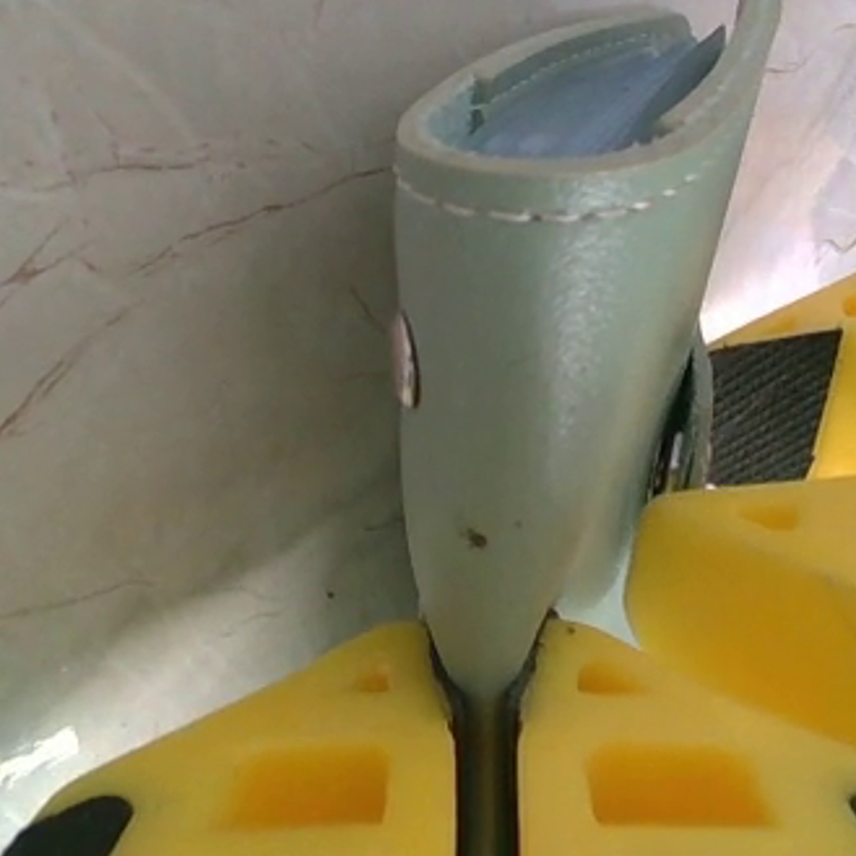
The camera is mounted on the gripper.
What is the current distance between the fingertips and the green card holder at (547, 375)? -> 4.0 cm
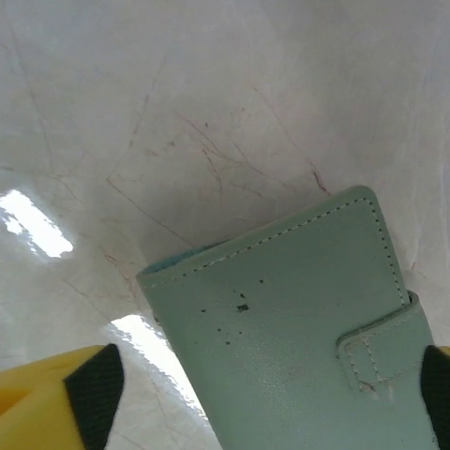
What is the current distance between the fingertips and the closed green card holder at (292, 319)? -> 2.0 cm
